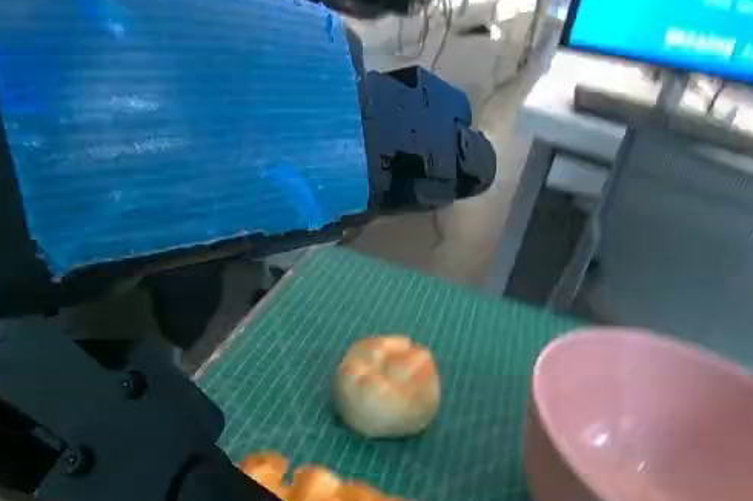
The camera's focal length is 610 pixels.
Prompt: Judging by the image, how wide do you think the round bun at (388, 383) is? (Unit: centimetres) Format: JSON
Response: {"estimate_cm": 7.1}

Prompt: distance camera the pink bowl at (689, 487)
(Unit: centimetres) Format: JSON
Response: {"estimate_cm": 40.3}

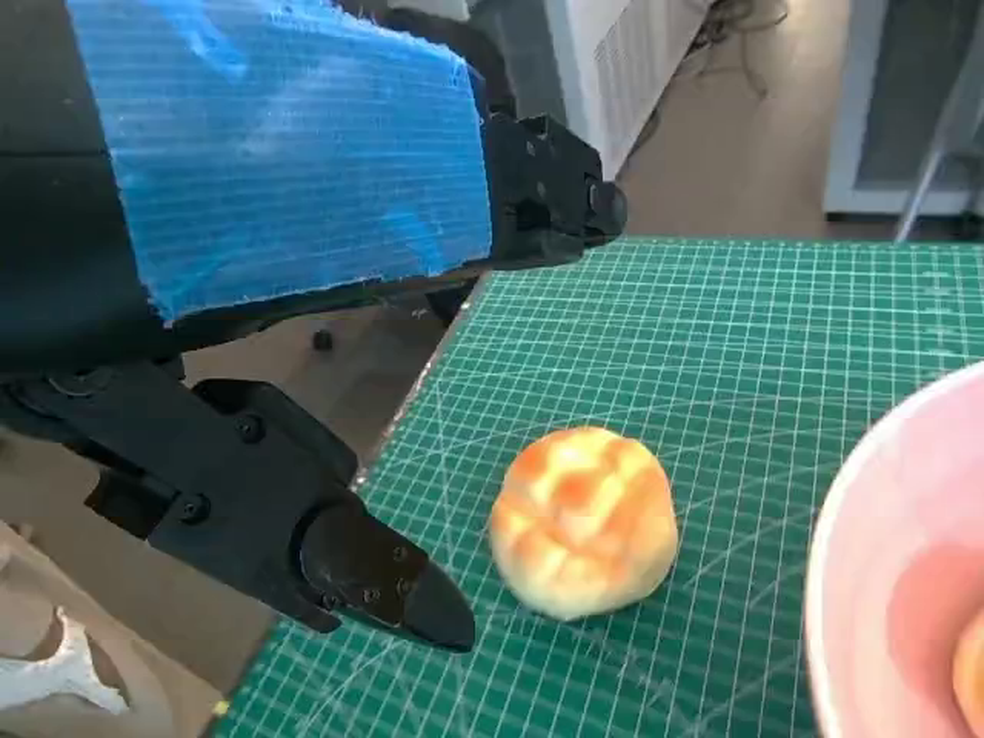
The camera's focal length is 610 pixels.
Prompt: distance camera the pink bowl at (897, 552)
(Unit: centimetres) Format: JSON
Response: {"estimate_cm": 17.9}

